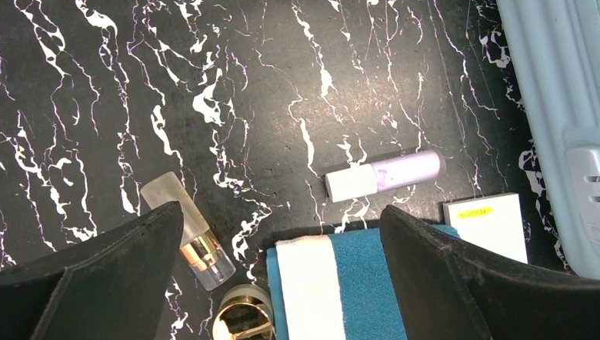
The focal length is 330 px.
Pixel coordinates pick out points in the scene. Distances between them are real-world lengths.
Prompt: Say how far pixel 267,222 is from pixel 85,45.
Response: 261mm

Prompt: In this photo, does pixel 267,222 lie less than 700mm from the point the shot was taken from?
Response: yes

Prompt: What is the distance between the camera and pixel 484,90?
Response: 359mm

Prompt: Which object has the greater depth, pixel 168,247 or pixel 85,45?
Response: pixel 85,45

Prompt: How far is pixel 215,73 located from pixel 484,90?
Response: 284mm

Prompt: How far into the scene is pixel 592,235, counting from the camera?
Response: 293mm

